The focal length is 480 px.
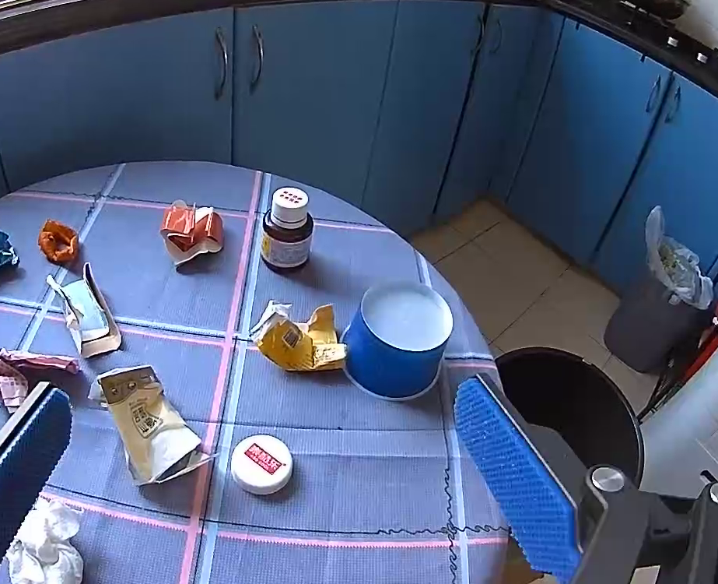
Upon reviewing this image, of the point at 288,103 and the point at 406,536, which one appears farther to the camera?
the point at 288,103

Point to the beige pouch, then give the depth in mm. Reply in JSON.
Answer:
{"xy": [150, 421], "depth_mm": 281}

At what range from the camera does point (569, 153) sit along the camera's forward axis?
138.7 cm

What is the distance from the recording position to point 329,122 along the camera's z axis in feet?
2.90

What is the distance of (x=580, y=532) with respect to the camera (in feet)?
0.23

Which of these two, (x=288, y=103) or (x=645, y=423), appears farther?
(x=645, y=423)

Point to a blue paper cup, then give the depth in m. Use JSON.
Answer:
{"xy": [397, 339], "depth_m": 0.328}

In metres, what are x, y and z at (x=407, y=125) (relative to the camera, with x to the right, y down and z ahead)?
(0.123, -0.385, 1.079)

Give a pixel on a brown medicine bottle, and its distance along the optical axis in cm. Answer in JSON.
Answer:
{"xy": [286, 230], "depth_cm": 39.4}

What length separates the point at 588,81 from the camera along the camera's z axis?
1.23 metres

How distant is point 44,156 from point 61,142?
0.096 ft

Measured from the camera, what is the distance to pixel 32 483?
77 millimetres

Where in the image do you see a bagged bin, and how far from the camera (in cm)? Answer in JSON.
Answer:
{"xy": [667, 297], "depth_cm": 108.6}

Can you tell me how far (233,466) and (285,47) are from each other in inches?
25.72

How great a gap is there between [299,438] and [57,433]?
0.24 meters

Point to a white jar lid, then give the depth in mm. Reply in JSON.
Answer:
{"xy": [260, 464], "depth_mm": 286}

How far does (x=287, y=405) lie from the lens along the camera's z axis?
33.3 centimetres

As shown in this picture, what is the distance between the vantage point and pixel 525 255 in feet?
5.06

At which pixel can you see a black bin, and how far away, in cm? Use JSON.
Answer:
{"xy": [566, 409], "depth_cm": 54.3}

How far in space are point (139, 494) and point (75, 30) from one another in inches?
20.76

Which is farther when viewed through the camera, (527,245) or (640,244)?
(527,245)

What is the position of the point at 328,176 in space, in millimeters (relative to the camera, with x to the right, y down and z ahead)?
(-61, -243, 990)

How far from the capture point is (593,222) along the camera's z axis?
1429 millimetres
